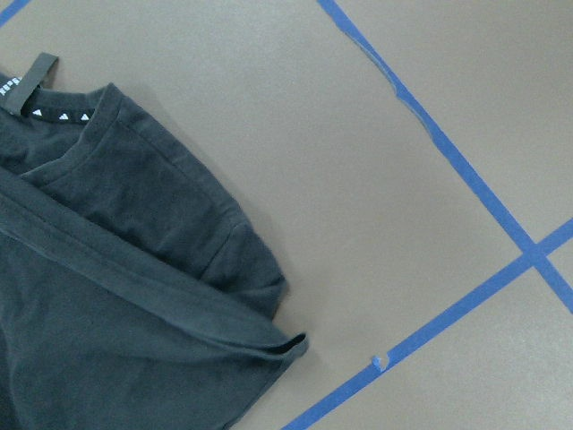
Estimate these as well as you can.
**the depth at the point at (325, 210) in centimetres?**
29.4 centimeters

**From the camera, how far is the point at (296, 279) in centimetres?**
29.4 centimeters

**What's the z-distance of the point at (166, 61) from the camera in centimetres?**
31.7 centimeters

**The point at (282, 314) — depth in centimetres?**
29.3 centimeters

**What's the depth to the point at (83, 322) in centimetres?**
29.0 centimeters

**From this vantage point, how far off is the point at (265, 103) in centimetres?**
30.5 centimeters

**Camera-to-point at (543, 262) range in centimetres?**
27.3 centimeters

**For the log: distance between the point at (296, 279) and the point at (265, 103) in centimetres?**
13.1 centimeters

